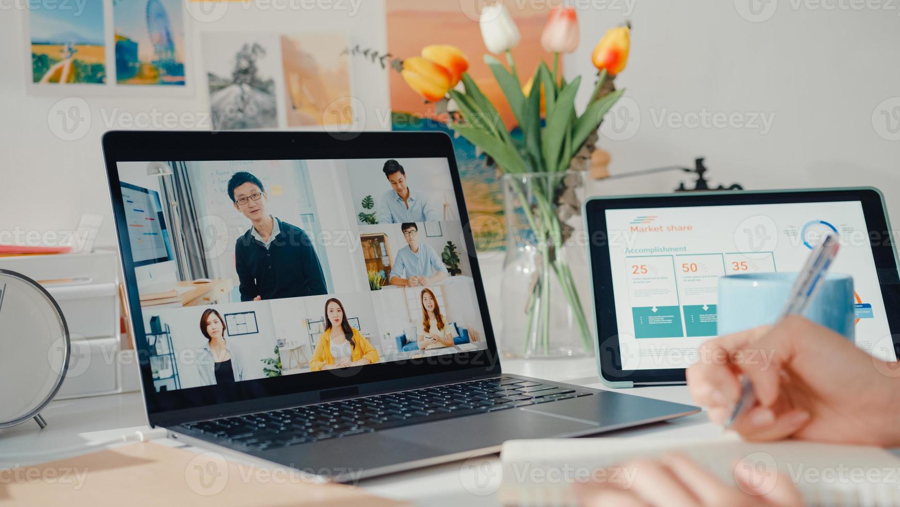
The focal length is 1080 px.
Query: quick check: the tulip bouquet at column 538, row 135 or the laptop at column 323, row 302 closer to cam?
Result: The laptop
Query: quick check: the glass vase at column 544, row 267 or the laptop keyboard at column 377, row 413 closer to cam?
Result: The laptop keyboard
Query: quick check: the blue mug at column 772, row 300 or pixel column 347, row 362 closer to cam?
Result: The blue mug at column 772, row 300
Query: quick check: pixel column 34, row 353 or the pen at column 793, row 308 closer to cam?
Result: The pen at column 793, row 308
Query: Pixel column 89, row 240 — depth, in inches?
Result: 39.5in
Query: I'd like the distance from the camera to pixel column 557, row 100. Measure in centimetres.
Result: 103.1cm
